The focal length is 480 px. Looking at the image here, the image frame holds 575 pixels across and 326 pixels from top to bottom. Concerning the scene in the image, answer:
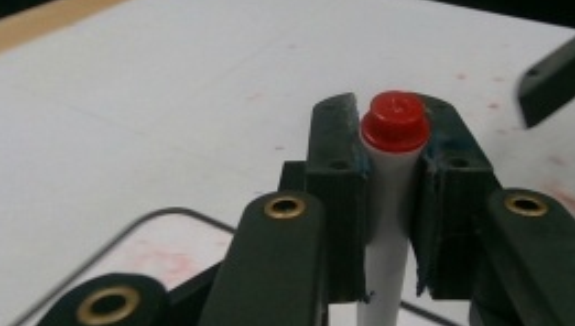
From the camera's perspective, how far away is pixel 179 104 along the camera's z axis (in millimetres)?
307

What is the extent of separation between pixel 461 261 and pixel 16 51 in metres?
0.37

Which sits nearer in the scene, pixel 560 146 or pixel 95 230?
pixel 95 230

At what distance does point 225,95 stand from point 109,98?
0.233 ft

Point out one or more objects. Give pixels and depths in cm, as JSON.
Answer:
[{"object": "white marker", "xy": [384, 234], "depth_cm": 9.7}]

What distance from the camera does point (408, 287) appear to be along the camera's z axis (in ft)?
0.63

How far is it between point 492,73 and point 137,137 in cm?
23.7

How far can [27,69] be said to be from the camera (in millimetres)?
347

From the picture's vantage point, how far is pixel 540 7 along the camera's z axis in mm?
566

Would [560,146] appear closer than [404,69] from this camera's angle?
Yes

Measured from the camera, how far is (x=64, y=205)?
0.24 m

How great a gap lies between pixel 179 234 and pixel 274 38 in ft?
0.68

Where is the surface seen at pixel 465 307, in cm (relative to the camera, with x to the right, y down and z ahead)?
(7.2, 5.9, 18.5)

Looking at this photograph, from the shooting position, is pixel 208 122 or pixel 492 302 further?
pixel 208 122

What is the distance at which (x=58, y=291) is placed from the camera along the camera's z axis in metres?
0.20

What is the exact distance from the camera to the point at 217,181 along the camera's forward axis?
0.819 feet

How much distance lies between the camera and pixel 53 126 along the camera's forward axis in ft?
0.96

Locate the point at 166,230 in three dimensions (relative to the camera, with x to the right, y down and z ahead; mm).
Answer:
(-53, 30, 221)
